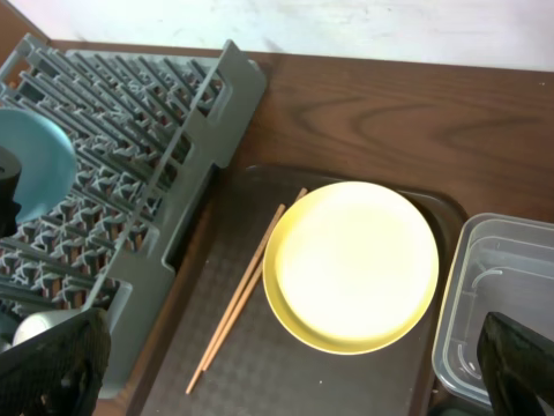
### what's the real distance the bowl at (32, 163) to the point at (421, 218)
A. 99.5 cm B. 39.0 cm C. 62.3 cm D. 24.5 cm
B.

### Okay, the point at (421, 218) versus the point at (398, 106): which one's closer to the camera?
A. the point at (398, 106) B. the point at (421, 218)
B.

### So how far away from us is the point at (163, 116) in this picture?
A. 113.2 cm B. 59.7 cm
B.

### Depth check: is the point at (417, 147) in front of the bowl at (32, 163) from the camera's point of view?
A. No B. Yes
A.

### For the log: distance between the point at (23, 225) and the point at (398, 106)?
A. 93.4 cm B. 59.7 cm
B.

